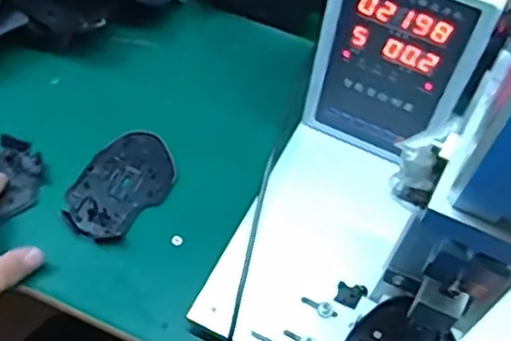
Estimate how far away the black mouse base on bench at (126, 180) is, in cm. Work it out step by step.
Opposite edges: (73, 229), (165, 146)
True size ≈ 10.7 cm
Size in pixels = √((165 - 73)² + (229 - 146)²) = 124 px
Focal length ≈ 680 px
Distance from the camera = focal length × true size / size in pixels = 680 × 10.7 / 124 = 58.7 cm
